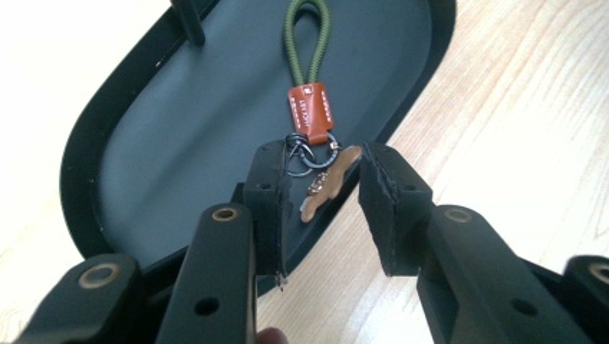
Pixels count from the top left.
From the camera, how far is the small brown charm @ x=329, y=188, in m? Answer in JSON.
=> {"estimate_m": 0.200}
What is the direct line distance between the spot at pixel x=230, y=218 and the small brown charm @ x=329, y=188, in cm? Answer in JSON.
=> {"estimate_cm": 13.0}
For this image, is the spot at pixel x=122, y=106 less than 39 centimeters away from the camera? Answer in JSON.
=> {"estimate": true}
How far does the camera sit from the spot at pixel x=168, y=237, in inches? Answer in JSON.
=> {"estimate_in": 8.0}
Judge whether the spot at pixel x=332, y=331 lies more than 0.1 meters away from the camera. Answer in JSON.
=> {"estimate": true}
